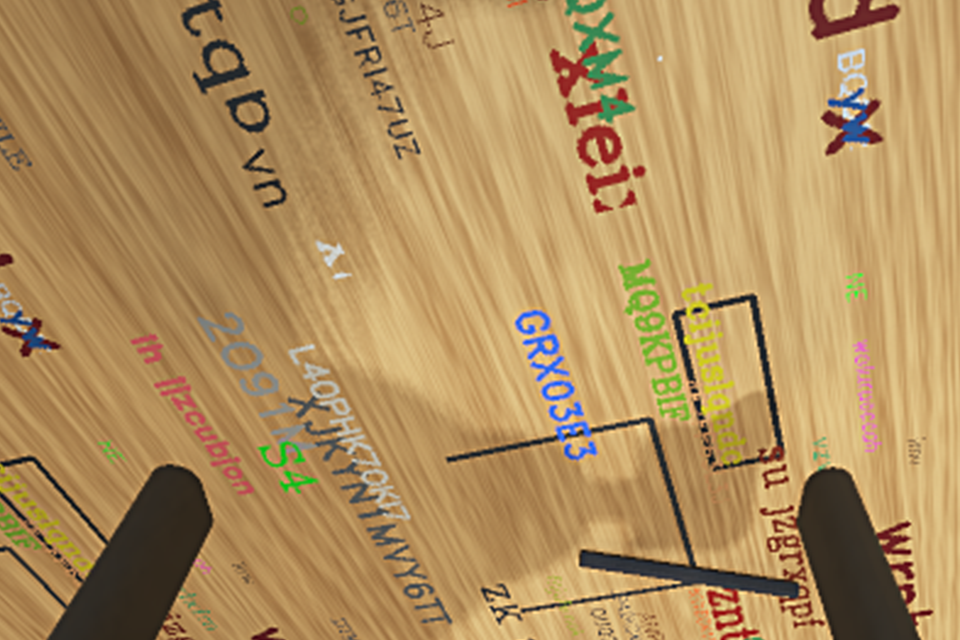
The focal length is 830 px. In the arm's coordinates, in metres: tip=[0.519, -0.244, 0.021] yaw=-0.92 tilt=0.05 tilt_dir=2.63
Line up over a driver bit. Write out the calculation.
Driver bit: at (690, 575)
Where the gripper would land: (521, 390)
Offset right in the image ≈ 0.037 m
Offset up in the image ≈ -0.047 m
Image right, in the arm's axes = (cos(yaw), sin(yaw)) = (cos(-0.92), sin(-0.92)) = (0.606, -0.796)
Image up, in the arm's axes = (-sin(yaw), cos(yaw)) = (0.796, 0.606)
Move = offset right · image right + offset up · image up = 0.037 · (0.606, -0.796) + (-0.047) · (0.796, 0.606) = (-0.015, -0.058) m
New position = tip + move = (0.519, -0.244) + (-0.015, -0.058) = (0.504, -0.302) m
Length of the move = √((-0.015)² + (-0.058)²) = 0.060 m
Lined up before moving (within 0.02 m)? 0.060 ≥ 0.02, so no
